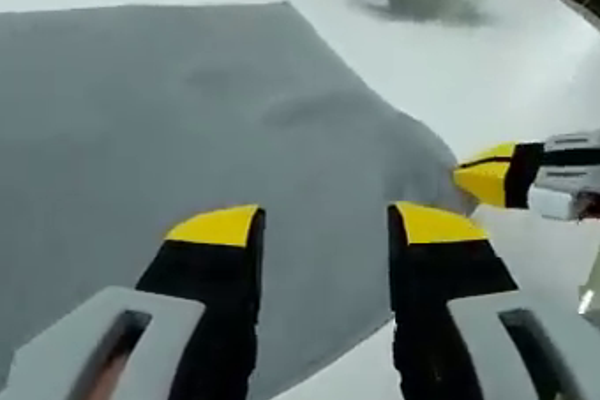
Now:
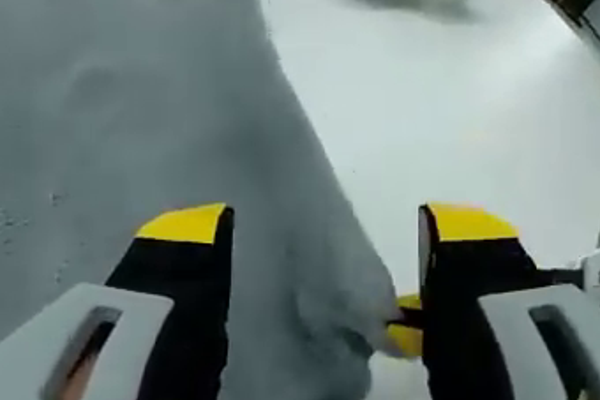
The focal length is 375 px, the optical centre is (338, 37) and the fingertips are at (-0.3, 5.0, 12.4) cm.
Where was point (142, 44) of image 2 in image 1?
[227, 57]
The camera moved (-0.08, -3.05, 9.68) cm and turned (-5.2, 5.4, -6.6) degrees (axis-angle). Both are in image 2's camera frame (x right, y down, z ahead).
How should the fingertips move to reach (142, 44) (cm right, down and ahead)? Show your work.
Match in image 1: (227, 57)
Lens distortion: too large to triangulate
Depth ≈ 22.4 cm
Right of the camera ≈ -13.0 cm
Down from the camera ≈ 0.5 cm
From the fingertips = (right, down, depth) - fingertips = (-13.0, 0.5, 22.4) - (-0.3, 5.0, 12.4) = (-12.7, -4.5, 10.0) cm
Between the fingers? no
